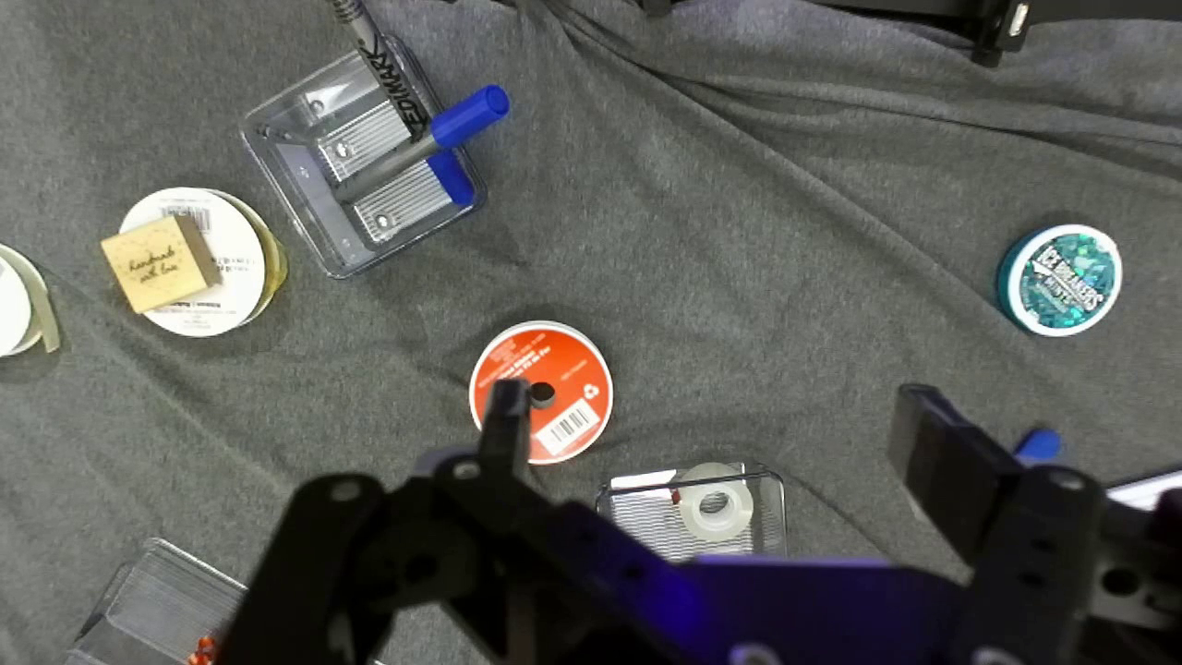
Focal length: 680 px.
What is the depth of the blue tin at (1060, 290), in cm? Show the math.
Real size: about 7.9 cm
Endpoints: (1057, 225), (1063, 336)
Apparent size = sqrt((1063 - 1057)^2 + (336 - 225)^2) = 111 px
Distance = focal length * real size / apparent size = 680 * 7.9 / 111 = 48.4 cm
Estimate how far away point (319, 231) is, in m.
0.40
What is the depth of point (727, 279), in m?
0.49
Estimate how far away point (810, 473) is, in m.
0.53
